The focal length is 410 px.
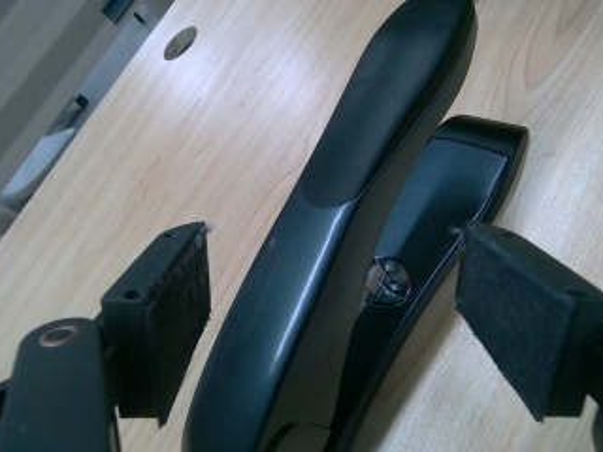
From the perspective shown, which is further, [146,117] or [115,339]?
[146,117]

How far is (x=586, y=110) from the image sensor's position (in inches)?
8.18

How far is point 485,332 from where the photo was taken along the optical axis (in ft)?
0.299

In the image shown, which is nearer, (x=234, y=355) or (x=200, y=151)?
(x=234, y=355)

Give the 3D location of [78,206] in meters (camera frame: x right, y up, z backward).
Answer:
(-0.229, 0.020, -0.413)

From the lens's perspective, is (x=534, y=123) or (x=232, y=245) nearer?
(x=534, y=123)

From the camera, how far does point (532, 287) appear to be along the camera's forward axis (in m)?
0.075

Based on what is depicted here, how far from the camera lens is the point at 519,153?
0.676 ft

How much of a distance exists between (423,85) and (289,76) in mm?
221

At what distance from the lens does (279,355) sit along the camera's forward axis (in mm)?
135

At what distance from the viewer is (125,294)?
7.1 centimetres

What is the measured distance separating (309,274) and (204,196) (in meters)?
0.206

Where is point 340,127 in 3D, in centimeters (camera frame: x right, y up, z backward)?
(1.4, 3.5, -14.5)

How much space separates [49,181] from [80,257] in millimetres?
154

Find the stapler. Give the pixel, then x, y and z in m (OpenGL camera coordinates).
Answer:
(345, 245), at (0.015, -0.007, -0.137)

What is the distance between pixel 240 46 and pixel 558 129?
0.965ft

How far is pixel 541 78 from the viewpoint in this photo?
0.745ft

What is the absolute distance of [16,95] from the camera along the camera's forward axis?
48.84 inches
